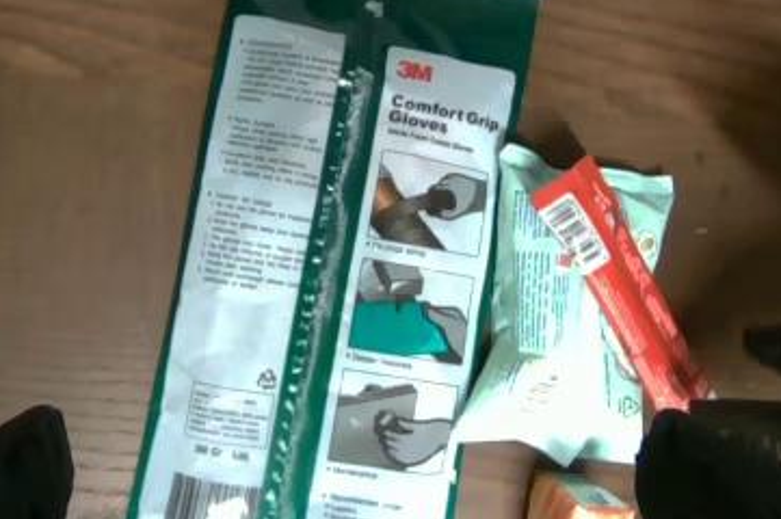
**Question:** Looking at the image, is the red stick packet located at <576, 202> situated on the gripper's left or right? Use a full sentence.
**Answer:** In the photo, the red stick packet located at <576, 202> is found to the right of the gripper.

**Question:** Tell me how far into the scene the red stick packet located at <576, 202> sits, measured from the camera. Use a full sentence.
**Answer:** From the viewpoint of this photo, the red stick packet located at <576, 202> is 0.285 metres away.

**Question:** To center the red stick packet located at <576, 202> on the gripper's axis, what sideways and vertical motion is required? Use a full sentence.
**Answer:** The sideways and vertical offset from the gripper's axis to the red stick packet located at <576, 202> is 0.092 metres right and 0.054 metres down.

